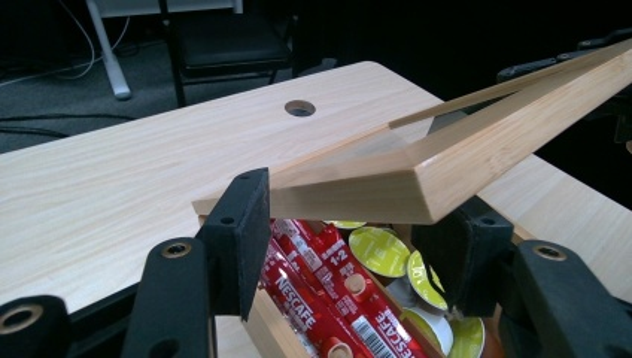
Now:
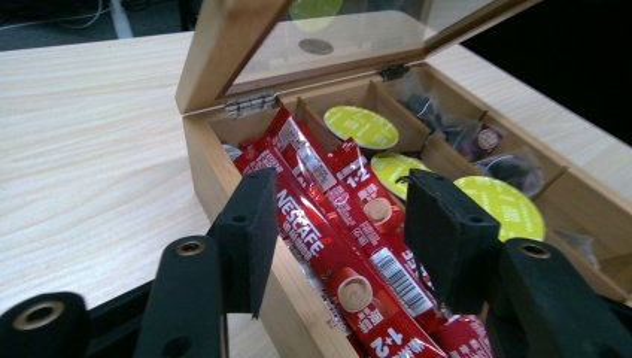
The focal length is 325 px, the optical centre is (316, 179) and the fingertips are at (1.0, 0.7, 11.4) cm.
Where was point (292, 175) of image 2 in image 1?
[288, 261]
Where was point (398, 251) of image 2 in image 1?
[373, 316]
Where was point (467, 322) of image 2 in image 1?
out of view
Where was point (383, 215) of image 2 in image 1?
[360, 288]
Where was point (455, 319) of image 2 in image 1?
out of view
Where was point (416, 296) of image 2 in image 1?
[386, 353]
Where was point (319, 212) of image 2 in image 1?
[310, 291]
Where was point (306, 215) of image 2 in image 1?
[300, 295]
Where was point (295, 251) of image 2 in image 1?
[294, 323]
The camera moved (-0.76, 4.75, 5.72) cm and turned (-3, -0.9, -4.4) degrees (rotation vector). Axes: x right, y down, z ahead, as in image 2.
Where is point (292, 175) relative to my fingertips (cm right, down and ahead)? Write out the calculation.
In image 1: (288, 261)
Lens distortion: small
With the camera's turn undone = (288, 261) rotated by (3, 0.9, 4.4) degrees = (288, 241)
Parallax in y = 241 - 175 = 66 px
Pixels from centre = 241 - 179 = 62 px
Depth = (focal length * move down - pixels from centre * move ahead) / parallax = (325 * 4.75 - 62 * 5.72) / 66 = (1543.75 - 354.64) / 66 = 1189.11 / 66 = 18.0 cm
Right of the camera = (x - centre x) * depth / focal length = (292 - 316) * 18.0 / 325 = -1.3 cm
Down from the camera = (y - centre y) * depth / focal length = (175 - 179) * 18.0 / 325 = -0.2 cm
From the fingertips = (right, down, depth) - fingertips = (-1.3, -0.2, 18.0) - (1.0, 0.7, 11.4) = (-2.3, -0.9, 6.6) cm
Is that point where the fingertips would close? no
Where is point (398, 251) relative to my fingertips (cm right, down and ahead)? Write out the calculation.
In image 1: (373, 316)
Lens distortion: small
With the camera's turn undone = (373, 316) rotated by (3, 0.9, 4.4) degrees = (367, 301)
Parallax in y = 301 - 251 = 50 px
Pixels from centre = 301 - 179 = 122 px
Depth = (focal length * move down - pixels from centre * move ahead) / parallax = (325 * 4.75 - 122 * 5.72) / 50 = (1543.75 - 697.84) / 50 = 845.91 / 50 = 16.9 cm
Right of the camera = (x - centre x) * depth / focal length = (398 - 316) * 16.9 / 325 = 4.3 cm
Down from the camera = (y - centre y) * depth / focal length = (251 - 179) * 16.9 / 325 = 3.7 cm
From the fingertips = (right, down, depth) - fingertips = (4.3, 3.7, 16.9) - (1.0, 0.7, 11.4) = (3.3, 3.0, 5.5) cm
Is that point where the fingertips would close? no
